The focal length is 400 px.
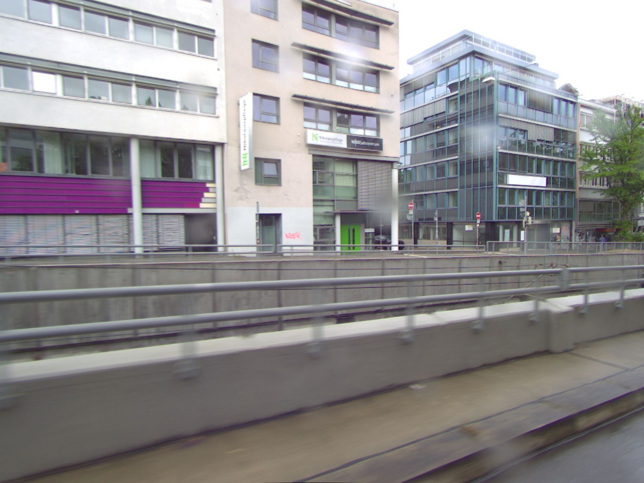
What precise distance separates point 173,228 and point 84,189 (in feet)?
15.4

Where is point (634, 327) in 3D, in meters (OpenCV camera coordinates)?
(4.62, 1.23, 5.97)

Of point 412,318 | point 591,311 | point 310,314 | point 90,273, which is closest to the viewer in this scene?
point 591,311

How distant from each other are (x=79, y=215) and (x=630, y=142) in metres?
46.6

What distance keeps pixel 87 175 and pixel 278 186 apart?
1033cm

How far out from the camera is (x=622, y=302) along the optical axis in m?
6.06

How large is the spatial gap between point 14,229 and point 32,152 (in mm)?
3587

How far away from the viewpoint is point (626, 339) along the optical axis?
17.8ft

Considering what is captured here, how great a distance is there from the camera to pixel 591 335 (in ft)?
18.3

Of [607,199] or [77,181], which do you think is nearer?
[77,181]

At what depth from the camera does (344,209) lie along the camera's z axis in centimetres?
2951

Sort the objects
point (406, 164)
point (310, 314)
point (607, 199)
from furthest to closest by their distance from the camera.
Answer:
point (607, 199)
point (406, 164)
point (310, 314)

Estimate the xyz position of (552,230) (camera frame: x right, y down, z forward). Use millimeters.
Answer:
(25234, -1189, 44172)

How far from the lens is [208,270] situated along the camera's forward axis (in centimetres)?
1068

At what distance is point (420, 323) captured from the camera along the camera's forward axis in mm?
15053

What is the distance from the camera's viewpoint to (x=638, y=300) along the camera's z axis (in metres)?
6.32

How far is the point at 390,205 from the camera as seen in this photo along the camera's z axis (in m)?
30.0

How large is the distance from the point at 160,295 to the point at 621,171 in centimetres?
4746

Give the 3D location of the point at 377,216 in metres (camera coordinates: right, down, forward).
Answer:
(4.41, -1.89, 31.87)

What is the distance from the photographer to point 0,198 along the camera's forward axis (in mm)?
17711

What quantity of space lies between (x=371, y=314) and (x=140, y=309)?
24.5 feet

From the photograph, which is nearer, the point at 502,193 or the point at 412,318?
the point at 412,318

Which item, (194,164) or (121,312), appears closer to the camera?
(121,312)
